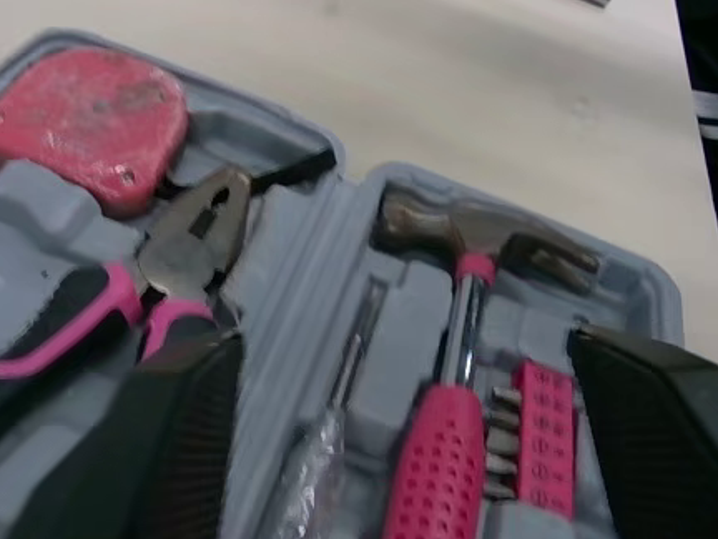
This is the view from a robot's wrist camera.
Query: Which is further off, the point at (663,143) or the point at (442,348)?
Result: It's the point at (663,143).
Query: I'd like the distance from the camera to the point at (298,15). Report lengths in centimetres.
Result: It's roughly 30.3 centimeters from the lens.
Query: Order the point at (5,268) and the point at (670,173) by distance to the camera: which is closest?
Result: The point at (5,268) sits closer.
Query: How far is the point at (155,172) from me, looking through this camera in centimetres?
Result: Approximately 20.7 centimeters.
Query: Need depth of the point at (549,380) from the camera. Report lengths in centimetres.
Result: The camera is 19.4 centimeters from the point at (549,380).
